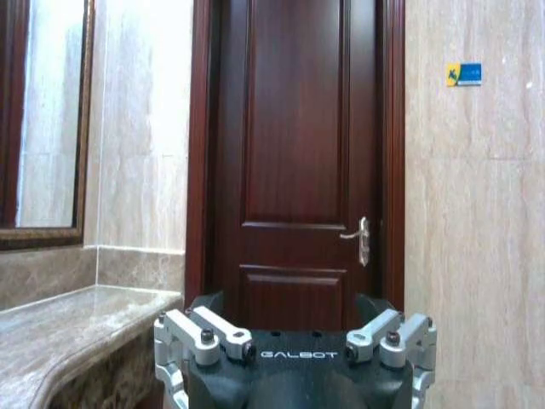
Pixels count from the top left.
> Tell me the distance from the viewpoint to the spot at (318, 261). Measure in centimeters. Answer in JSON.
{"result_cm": 111.5}
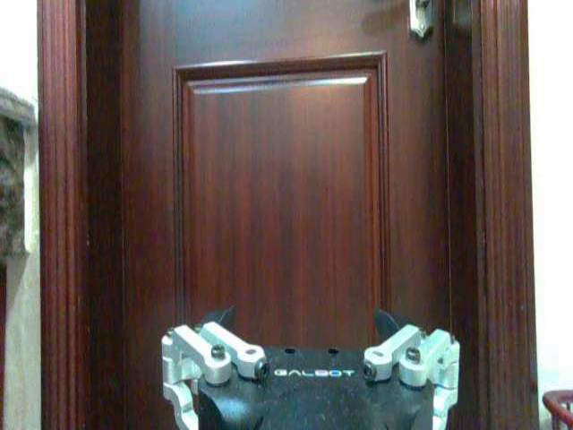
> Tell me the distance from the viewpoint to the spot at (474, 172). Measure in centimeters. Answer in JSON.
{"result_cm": 47.7}
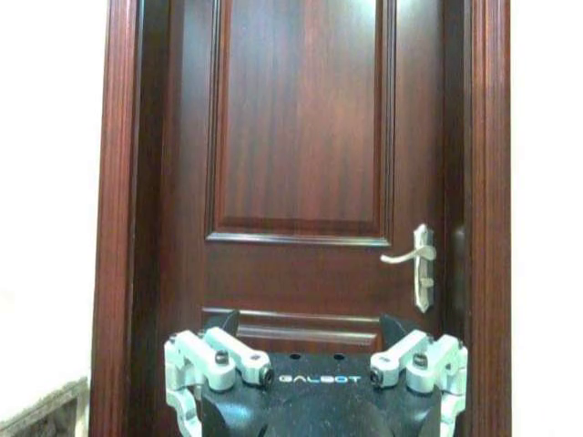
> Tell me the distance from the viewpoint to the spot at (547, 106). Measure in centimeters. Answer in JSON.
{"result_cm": 56.5}
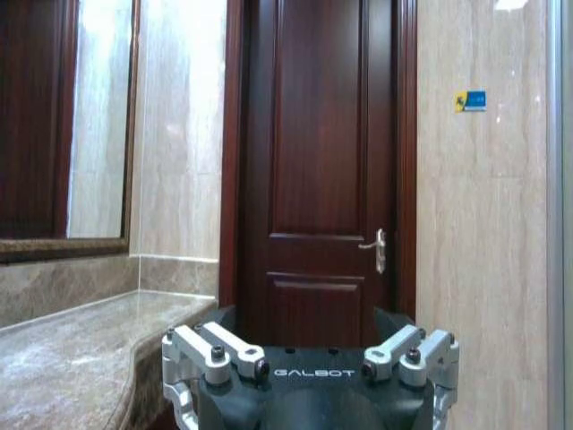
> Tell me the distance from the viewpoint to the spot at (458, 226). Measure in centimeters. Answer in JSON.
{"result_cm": 116.1}
